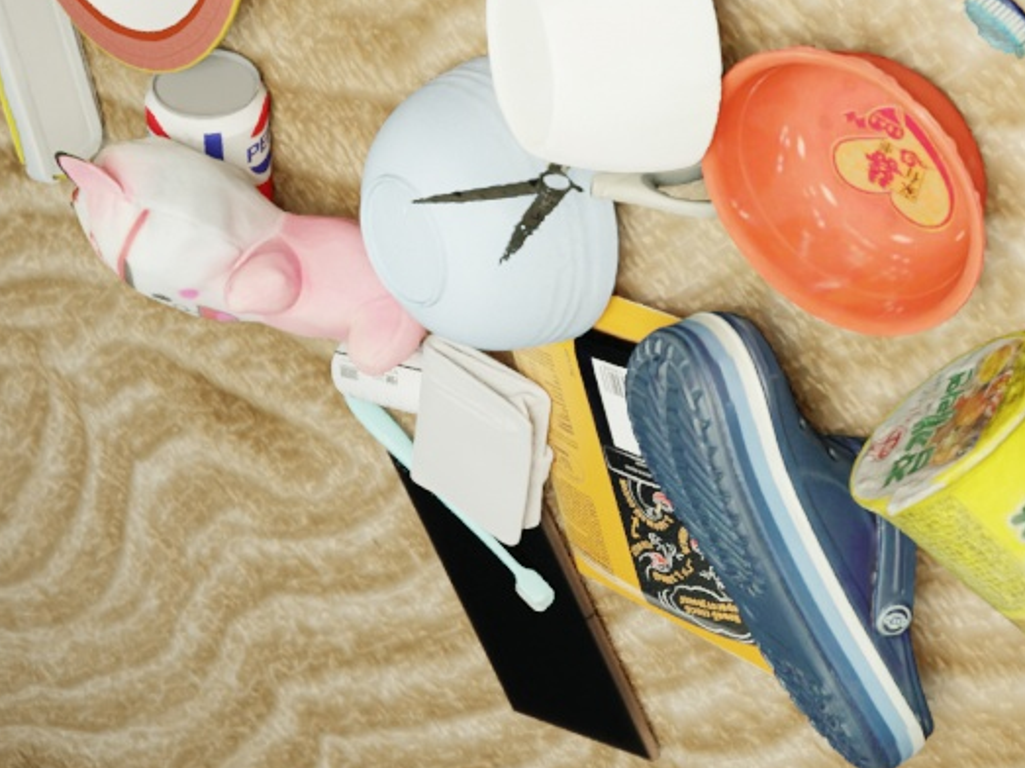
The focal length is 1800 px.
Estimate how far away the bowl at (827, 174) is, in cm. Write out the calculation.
Edges: (847, 51), (848, 331)
Actual size ~ 11.2 cm
Size in pixels = sqrt((848 - 847)**2 + (331 - 51)**2) = 280 px
Depth = focal length * actual size / size in pixels = 1800 * 11.2 / 280 = 72.0 cm
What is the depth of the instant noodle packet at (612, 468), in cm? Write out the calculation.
Edges: (624, 298), (717, 646)
Actual size ~ 18.9 cm
Size in pixels = sqrt((717 - 624)**2 + (646 - 298)**2) = 360 px
Depth = focal length * actual size / size in pixels = 1800 * 18.9 / 360 = 94.5 cm
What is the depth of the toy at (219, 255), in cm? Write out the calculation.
Edges: (71, 191), (426, 332)
Actual size ~ 20.7 cm
Size in pixels = sqrt((426 - 71)**2 + (332 - 191)**2) = 382 px
Depth = focal length * actual size / size in pixels = 1800 * 20.7 / 382 = 97.5 cm
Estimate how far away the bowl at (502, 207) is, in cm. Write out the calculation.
Edges: (389, 115), (582, 335)
Actual size ~ 14.3 cm
Size in pixels = sqrt((582 - 389)**2 + (335 - 115)**2) = 293 px
Depth = focal length * actual size / size in pixels = 1800 * 14.3 / 293 = 87.8 cm
